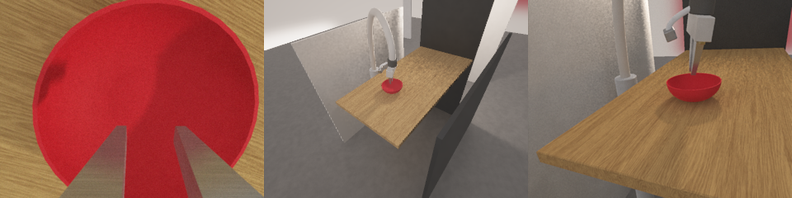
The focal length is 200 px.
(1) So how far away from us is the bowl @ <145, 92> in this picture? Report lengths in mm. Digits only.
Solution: 182
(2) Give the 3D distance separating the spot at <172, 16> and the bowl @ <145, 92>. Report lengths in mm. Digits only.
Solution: 71
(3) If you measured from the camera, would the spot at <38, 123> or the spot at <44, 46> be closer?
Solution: spot at <38, 123>
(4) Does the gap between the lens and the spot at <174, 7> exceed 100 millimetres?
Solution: yes
